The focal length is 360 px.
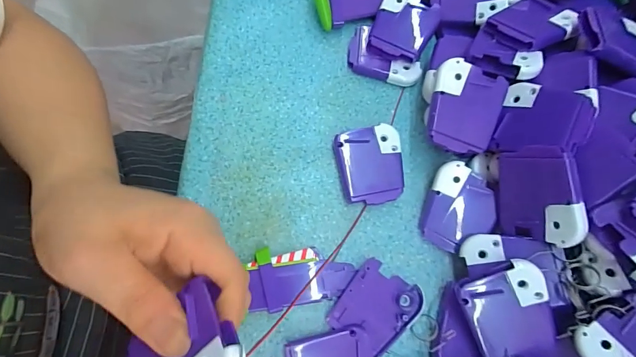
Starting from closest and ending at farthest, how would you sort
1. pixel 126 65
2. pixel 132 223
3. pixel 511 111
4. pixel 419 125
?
pixel 132 223 → pixel 511 111 → pixel 419 125 → pixel 126 65

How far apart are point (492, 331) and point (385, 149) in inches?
5.76

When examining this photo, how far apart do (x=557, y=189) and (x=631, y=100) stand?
82 mm

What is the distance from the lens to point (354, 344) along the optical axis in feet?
0.802

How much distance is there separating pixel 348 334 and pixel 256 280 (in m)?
0.073

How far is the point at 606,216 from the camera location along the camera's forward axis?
0.217m

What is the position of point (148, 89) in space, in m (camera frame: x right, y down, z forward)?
(-0.333, -0.175, 0.714)

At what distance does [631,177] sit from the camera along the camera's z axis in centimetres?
21.5

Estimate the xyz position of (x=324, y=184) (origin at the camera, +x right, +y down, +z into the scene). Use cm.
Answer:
(0.5, 0.5, 28.7)

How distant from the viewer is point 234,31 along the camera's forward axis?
0.321 m

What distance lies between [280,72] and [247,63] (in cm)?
2.9

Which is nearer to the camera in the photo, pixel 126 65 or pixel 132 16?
pixel 126 65

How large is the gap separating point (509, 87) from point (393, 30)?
10.4 centimetres

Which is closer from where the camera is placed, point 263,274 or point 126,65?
point 263,274

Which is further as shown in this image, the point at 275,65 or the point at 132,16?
the point at 132,16

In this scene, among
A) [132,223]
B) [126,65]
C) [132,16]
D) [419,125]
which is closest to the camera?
[132,223]

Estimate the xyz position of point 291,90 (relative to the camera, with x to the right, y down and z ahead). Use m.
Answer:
(-0.023, -0.075, 0.308)

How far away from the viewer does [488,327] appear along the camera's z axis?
0.241 metres

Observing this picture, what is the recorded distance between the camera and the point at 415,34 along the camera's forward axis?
29.9 centimetres

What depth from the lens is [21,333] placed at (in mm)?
242

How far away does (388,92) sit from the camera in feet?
1.031

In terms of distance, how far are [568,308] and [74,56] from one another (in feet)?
1.296

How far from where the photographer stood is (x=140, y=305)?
15.4 cm
